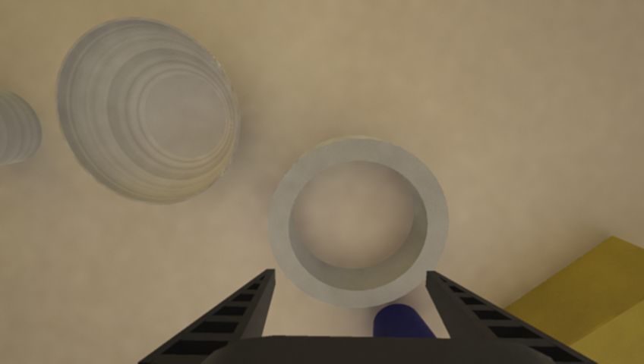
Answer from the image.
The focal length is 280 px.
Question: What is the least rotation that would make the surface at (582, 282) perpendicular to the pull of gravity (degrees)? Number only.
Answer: 90

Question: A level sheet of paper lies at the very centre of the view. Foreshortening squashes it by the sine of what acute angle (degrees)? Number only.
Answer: 77

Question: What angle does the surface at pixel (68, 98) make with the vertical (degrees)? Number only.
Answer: 11

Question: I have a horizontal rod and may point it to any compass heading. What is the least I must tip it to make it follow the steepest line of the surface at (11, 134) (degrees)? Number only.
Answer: 89

